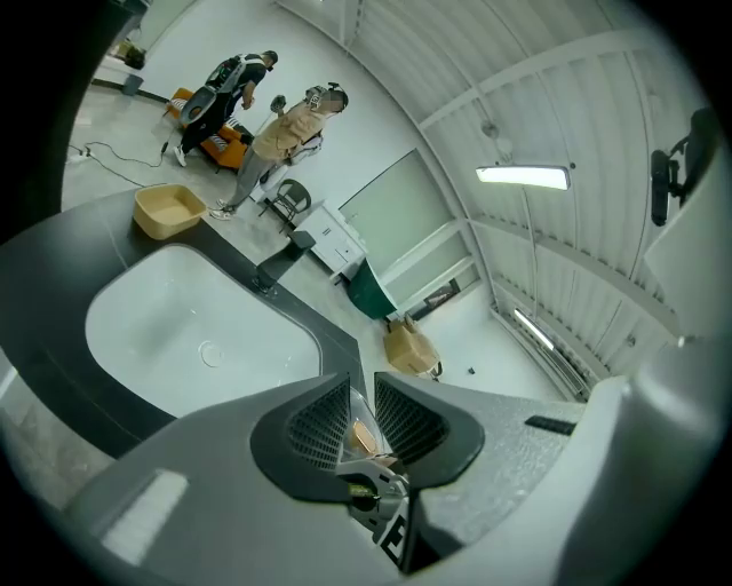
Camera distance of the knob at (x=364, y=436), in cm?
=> ~27.2 cm.
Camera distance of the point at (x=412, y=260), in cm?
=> ~348.9 cm.
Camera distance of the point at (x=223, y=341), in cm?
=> ~28.6 cm.
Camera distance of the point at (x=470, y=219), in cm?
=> ~289.0 cm.
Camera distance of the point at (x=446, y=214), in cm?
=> ~318.1 cm.
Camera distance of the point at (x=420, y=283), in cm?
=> ~391.0 cm.
